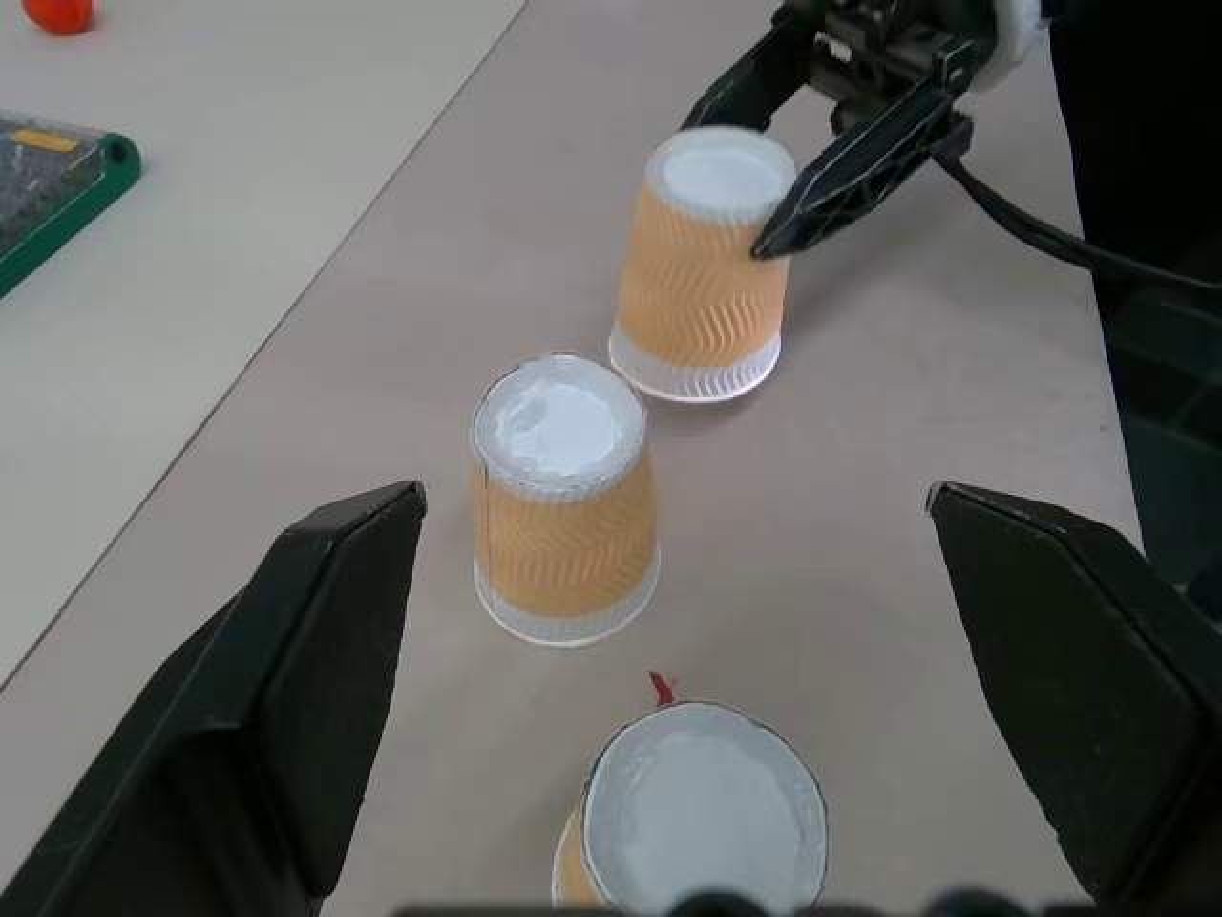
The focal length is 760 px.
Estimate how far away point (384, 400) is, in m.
0.335
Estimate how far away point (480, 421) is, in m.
0.220
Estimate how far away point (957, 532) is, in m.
0.095
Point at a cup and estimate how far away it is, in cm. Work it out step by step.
Pixel: (697, 319)
Endpoints: (684, 400), (736, 128)
Size in pixels = sqrt((736 - 684)^2 + (400 - 128)^2) = 277 px
Actual size: about 10.6 cm
Depth = focal length * actual size / size in pixels = 760 * 10.6 / 277 = 29.1 cm
